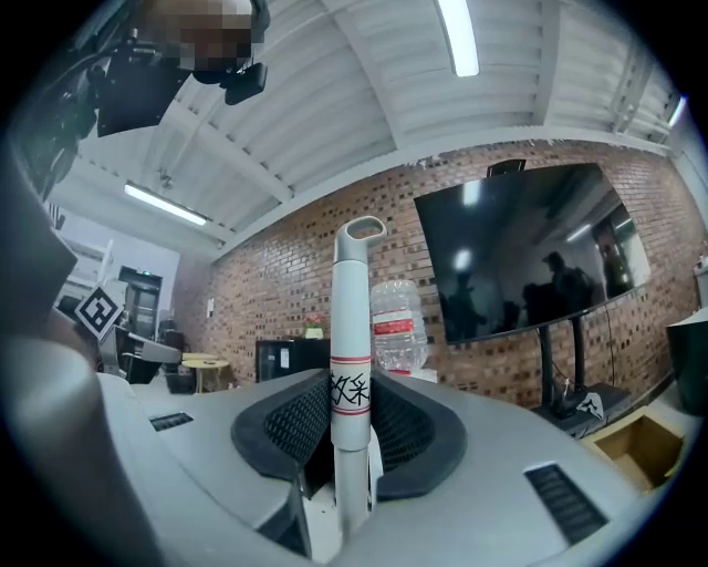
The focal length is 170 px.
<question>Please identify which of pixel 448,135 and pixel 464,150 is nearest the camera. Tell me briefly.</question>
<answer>Pixel 464,150 is in front.</answer>
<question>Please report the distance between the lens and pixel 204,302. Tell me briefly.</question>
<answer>I'd estimate 2.72 metres.</answer>
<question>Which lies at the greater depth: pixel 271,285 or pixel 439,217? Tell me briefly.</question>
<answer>That would be pixel 271,285.</answer>
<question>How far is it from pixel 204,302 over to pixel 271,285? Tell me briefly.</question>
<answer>Estimated: 2.36 metres.</answer>
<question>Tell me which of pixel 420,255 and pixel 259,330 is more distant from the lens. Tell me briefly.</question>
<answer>I'd go with pixel 259,330.</answer>
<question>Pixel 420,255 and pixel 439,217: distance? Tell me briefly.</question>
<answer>Around 0.43 metres.</answer>
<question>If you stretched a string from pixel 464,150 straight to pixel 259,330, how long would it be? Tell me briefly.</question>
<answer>It's about 2.81 metres.</answer>
